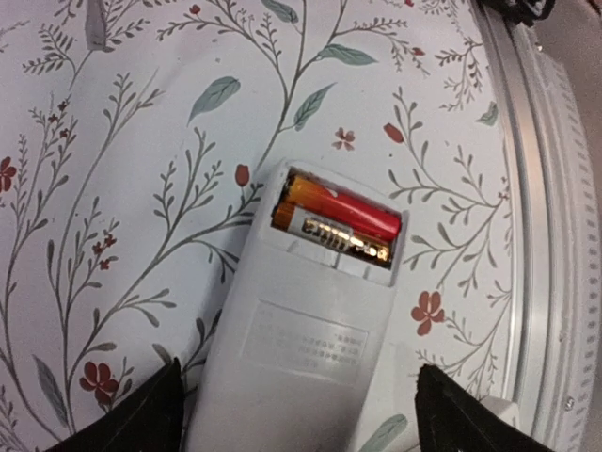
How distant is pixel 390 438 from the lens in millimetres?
112

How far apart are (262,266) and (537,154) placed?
18.9cm

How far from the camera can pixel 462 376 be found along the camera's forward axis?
12.5 centimetres

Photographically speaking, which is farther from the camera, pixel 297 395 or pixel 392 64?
pixel 392 64

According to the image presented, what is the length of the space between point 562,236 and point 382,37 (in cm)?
16.7

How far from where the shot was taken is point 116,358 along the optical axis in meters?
0.092

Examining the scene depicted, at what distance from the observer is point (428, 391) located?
83mm

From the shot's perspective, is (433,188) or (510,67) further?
(510,67)

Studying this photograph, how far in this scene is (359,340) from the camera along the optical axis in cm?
9.8

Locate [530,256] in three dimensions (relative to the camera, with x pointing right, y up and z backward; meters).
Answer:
(0.131, -0.019, -0.149)

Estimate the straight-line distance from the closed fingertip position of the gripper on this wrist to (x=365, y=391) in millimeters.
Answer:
23

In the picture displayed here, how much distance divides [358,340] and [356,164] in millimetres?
69

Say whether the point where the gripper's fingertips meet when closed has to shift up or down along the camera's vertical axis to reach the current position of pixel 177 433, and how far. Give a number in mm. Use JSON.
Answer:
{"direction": "down", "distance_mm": 17}

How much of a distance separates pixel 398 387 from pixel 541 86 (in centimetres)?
23.7

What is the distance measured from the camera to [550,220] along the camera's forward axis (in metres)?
0.159

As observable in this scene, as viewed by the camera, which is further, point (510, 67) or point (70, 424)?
point (510, 67)

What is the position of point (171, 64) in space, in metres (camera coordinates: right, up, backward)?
(-0.053, 0.065, -0.115)

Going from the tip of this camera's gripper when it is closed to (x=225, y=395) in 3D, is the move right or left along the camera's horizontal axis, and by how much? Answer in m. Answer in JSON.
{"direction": "left", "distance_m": 0.022}

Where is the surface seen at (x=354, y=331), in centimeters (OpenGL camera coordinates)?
(1.8, -3.5, -9.8)

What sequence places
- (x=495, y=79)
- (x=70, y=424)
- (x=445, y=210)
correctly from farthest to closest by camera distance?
(x=495, y=79), (x=445, y=210), (x=70, y=424)

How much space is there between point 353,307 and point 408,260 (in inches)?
1.61

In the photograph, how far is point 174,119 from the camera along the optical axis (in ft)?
0.366

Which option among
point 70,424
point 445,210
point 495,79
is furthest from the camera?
point 495,79

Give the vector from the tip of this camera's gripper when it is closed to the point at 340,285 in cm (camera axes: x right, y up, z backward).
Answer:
(1.3, 3.2, -0.6)

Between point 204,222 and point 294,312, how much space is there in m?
0.044

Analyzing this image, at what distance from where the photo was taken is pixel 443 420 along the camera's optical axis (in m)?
0.072

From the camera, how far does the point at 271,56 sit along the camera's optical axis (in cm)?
12.7
